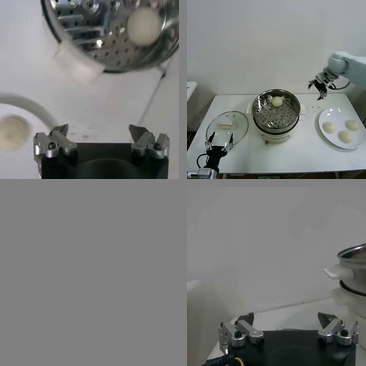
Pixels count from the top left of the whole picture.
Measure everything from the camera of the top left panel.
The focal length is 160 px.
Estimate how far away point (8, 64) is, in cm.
40.9
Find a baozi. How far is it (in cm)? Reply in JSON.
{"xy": [143, 25], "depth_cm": 31.8}
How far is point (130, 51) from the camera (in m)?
0.355
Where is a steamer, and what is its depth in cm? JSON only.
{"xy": [80, 19], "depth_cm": 31.6}
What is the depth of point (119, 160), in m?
0.137
